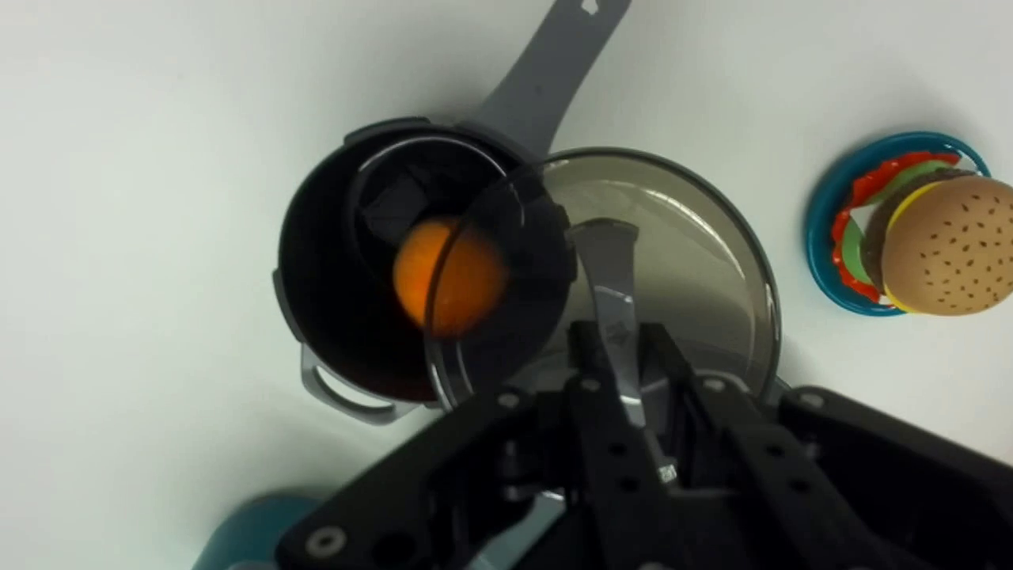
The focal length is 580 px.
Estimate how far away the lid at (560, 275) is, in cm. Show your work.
Physical span ≈ 10.6 cm
Edge pixels: (434, 281), (768, 266)
Apparent span = √((768 − 434)² + (281 − 266)²) = 334 px
Depth = focal length × physical span ÷ apparent span = 580 × 10.6 ÷ 334 = 18.4 cm
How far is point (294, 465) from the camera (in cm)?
34.9
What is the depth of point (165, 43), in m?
0.265
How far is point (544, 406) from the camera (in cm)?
12.8
